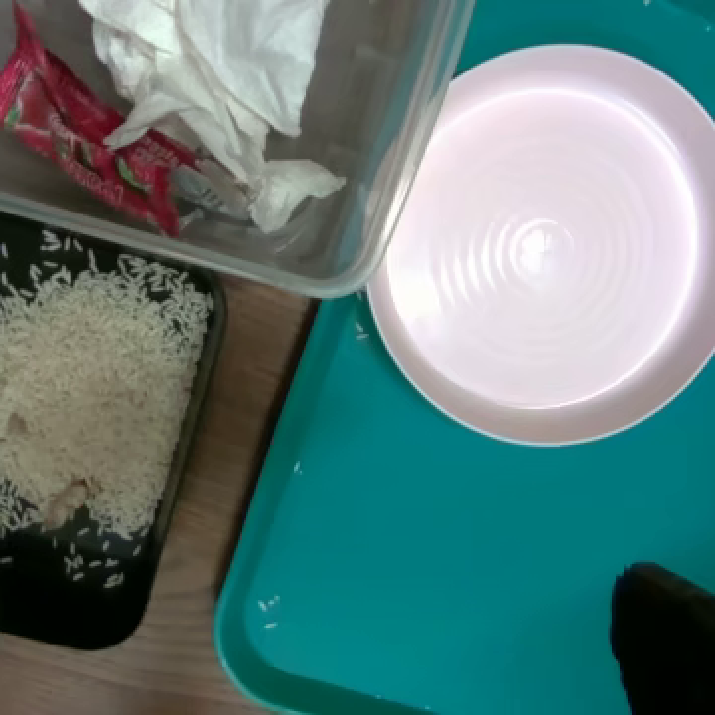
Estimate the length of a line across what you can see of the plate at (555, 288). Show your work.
Actual span: about 19.0 cm
Edges: (496, 438), (647, 64)
Apparent span = sqrt((647 - 496)^2 + (438 - 64)^2) = 403 px
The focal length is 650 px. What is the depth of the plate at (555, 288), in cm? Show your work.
Distance from the camera = focal length * actual span / apparent span = 650 * 19.0 / 403 = 30.6 cm
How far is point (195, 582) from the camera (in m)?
0.333
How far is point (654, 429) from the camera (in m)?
0.339
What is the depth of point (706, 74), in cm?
31.7
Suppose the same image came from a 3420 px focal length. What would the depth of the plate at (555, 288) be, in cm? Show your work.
Distance from the camera = focal length * actual span / apparent span = 3420 * 19.0 / 403 = 161.2 cm
